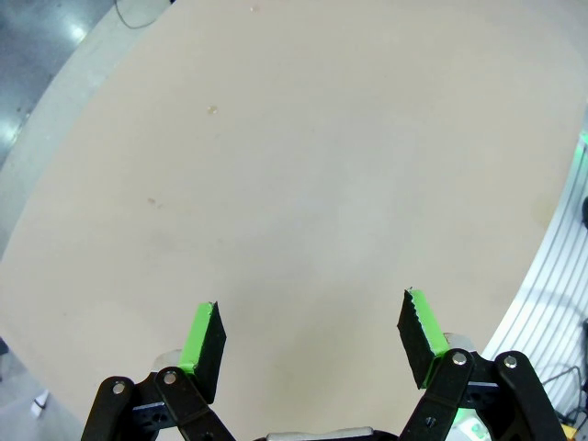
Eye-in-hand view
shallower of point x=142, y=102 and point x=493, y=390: Point x=493, y=390.
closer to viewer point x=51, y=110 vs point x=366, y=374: Point x=366, y=374.
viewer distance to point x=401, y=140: 36.9 cm.
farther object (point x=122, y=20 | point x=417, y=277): Point x=122, y=20.
